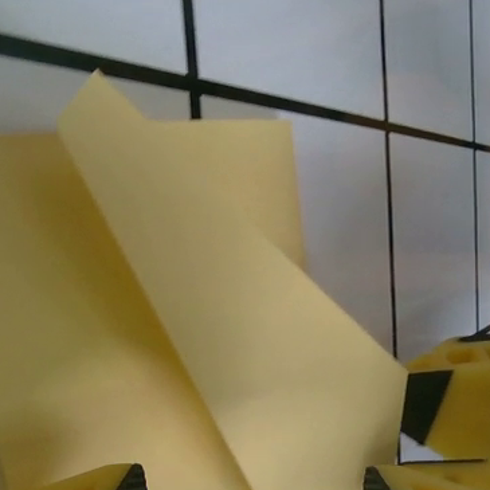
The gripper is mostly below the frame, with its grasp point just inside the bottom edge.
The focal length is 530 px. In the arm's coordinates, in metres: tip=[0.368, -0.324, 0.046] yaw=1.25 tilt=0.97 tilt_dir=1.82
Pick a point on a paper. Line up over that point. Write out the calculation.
Paper: pixel (171, 320)
Going straight down, the gripper lands at: (136, 454)
Error right in the picture ≈ -0.001 m
Error up in the picture ≈ 0.029 m
Picture right, in the arm's axes = (cos(yaw), sin(yaw)) = (cos(1.25), sin(1.25)) = (0.315, 0.949)
Picture up, in the arm's axes = (-sin(yaw), cos(yaw)) = (-0.949, 0.315)
Move = error right × picture right + error up × picture up = -0.001 × (0.315, 0.949) + 0.029 × (-0.949, 0.315) = (-0.028, 0.008) m
Goal = tip + move = (0.368, -0.324) + (-0.028, 0.008) = (0.340, -0.316) m
Length of the move = √((-0.028)² + 0.008²) = 0.029 m
Lined up already (within 0.02 m)? 0.029 ≥ 0.02, so no
